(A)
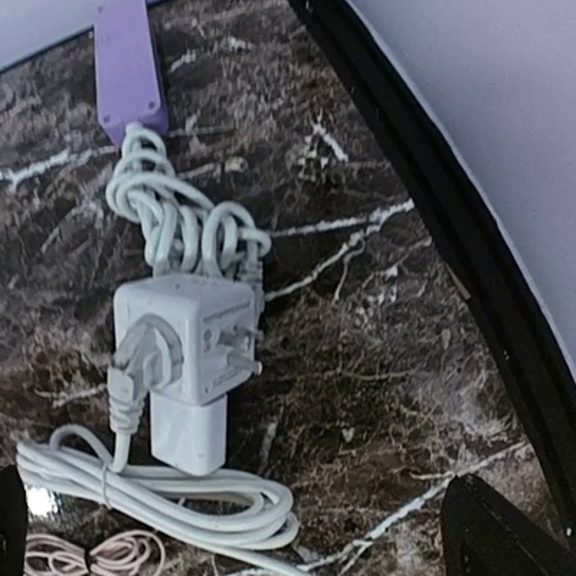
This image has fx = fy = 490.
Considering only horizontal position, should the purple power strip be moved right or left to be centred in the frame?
right
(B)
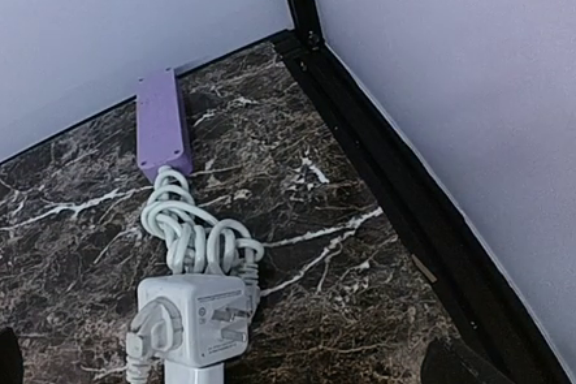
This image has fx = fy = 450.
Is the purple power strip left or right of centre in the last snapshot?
left
